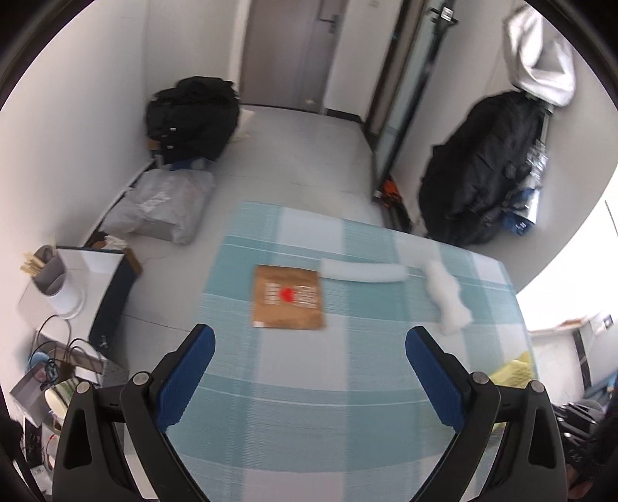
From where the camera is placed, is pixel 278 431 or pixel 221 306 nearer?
pixel 278 431

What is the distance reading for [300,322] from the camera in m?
0.203

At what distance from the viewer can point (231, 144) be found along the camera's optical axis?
50.45 inches

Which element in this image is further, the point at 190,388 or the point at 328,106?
the point at 328,106

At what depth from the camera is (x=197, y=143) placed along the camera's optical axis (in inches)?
30.77

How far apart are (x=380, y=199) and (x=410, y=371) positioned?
3.287 ft

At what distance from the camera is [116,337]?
500 millimetres

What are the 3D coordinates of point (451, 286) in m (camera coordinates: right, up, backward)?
(0.166, -0.026, -0.239)

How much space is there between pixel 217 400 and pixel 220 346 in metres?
0.046

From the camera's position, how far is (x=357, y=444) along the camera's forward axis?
0.146m

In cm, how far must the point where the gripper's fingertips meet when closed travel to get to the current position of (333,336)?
8.2

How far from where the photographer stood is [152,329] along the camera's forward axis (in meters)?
0.551

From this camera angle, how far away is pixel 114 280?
1.344 feet

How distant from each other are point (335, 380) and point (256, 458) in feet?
0.299

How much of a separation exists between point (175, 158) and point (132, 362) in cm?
78.1

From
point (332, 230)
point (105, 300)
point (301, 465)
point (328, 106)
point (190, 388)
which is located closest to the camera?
point (190, 388)

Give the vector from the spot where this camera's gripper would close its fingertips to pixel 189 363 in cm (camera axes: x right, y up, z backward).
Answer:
(-4.6, -0.5, 5.1)

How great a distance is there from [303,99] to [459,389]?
2479mm

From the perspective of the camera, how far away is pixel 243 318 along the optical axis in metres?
0.197

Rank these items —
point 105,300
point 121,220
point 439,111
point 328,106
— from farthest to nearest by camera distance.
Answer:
1. point 328,106
2. point 439,111
3. point 121,220
4. point 105,300

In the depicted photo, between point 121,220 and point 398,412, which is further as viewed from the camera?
point 121,220

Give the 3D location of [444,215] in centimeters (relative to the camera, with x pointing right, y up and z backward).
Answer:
(33.5, 11.8, -50.8)

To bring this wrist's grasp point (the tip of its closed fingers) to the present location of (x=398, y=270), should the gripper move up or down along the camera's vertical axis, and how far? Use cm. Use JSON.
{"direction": "up", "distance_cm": 2.7}

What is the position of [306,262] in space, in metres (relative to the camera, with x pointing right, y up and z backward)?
(-0.002, 0.001, -0.249)

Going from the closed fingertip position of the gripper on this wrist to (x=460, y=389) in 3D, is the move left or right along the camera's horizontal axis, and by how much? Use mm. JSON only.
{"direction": "right", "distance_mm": 52}

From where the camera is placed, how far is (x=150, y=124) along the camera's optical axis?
2.222ft

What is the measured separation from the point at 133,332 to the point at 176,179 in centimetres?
57.7
